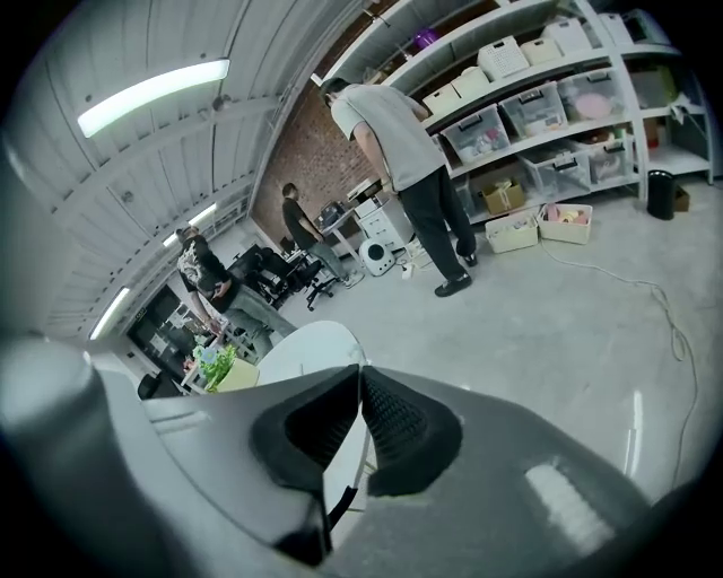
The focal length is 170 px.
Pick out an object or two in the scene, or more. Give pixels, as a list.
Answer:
- white cord (673, 329)

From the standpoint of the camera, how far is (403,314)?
121.8cm

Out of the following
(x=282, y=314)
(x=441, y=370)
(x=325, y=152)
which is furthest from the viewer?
(x=282, y=314)

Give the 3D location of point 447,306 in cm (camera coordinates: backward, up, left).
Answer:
(-101.0, -13.9, -53.6)

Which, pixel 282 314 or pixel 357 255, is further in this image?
pixel 282 314

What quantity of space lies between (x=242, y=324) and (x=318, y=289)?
4.309ft

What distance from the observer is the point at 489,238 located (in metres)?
1.006

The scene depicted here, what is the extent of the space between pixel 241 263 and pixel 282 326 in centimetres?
364.3

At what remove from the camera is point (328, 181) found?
2.397 meters

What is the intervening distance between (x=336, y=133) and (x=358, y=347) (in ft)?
8.519

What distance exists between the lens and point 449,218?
3.096ft

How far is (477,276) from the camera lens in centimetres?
101.9

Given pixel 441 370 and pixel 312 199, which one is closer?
pixel 441 370

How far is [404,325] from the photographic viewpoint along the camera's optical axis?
3.706 feet

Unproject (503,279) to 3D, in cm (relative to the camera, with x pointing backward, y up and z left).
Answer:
(-86.2, 3.0, -84.4)

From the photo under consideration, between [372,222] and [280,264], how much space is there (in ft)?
4.751

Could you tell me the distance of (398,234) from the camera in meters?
1.877

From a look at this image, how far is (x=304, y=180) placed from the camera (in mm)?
2586
